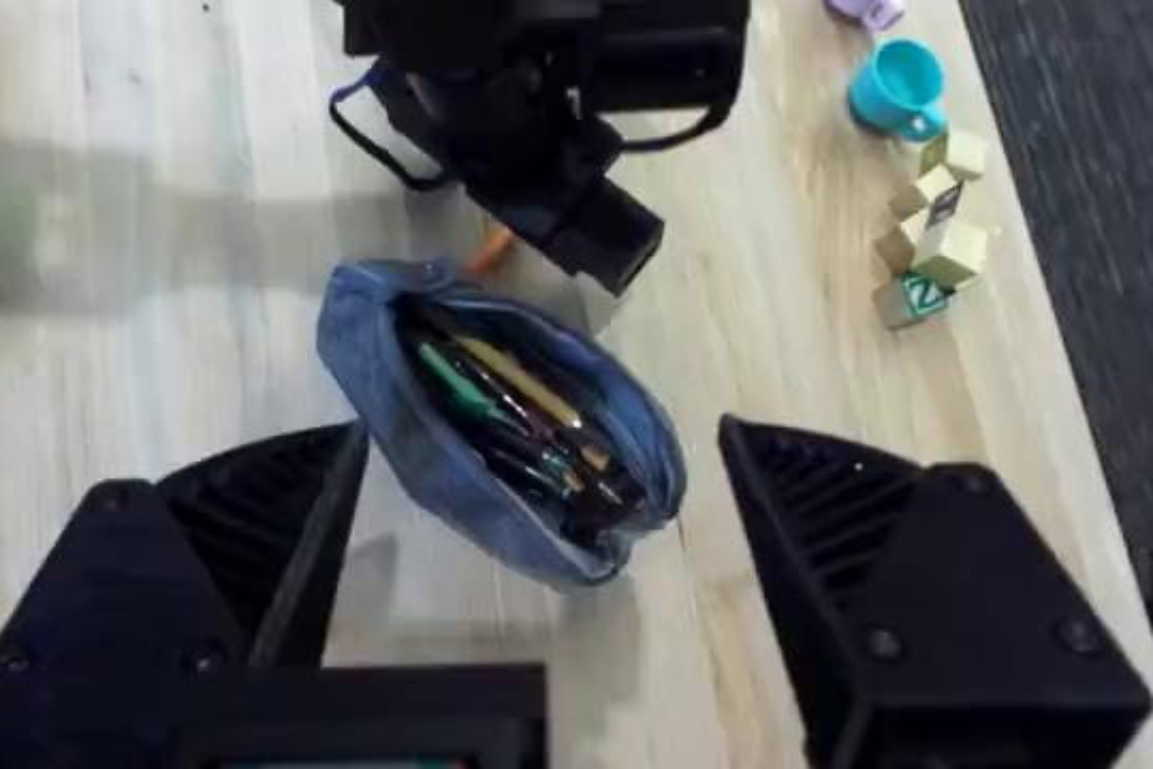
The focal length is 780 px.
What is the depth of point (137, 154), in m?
0.47
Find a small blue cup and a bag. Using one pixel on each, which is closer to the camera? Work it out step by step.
Small blue cup: pixel (897, 82), depth ≈ 56.6 cm
Bag: pixel (451, 483), depth ≈ 38.9 cm
Comparison: 38.9 < 56.6
Closer: bag
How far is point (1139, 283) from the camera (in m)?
1.70
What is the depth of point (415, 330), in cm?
43.0
